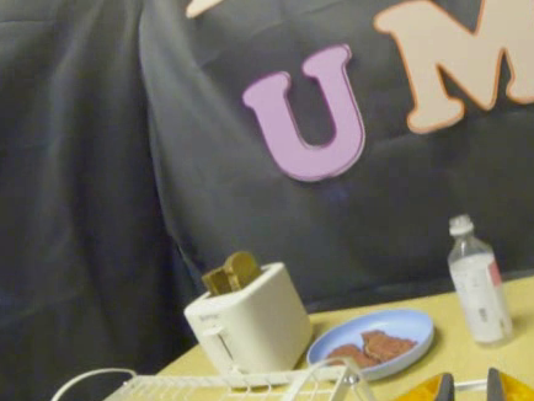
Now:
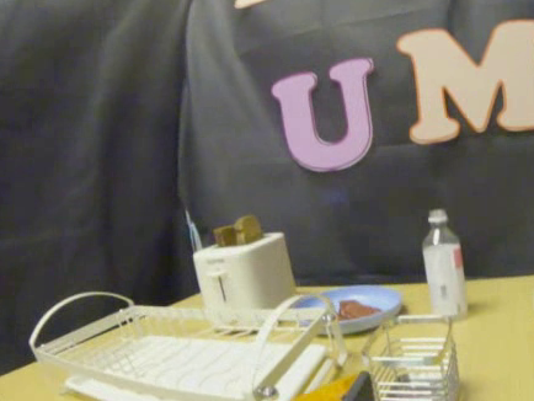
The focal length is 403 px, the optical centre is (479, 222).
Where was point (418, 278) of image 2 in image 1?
[447, 286]
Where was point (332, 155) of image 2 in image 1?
[324, 160]
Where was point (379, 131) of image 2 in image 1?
[372, 124]
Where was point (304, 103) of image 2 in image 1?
[282, 108]
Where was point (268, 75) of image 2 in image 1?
[236, 83]
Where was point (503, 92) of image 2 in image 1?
[508, 60]
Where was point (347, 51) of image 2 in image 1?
[319, 41]
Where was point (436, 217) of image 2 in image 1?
[458, 227]
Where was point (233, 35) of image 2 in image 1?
[190, 46]
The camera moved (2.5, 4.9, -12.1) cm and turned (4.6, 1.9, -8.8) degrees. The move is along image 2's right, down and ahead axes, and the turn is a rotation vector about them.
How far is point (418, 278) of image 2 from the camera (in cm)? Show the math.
Same point in image 1: (447, 286)
Lens distortion: too large to triangulate
Depth by eye ≈ 98.8 cm
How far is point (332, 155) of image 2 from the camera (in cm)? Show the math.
Same point in image 1: (324, 160)
Lens distortion: too large to triangulate
Depth by eye ≈ 95.4 cm
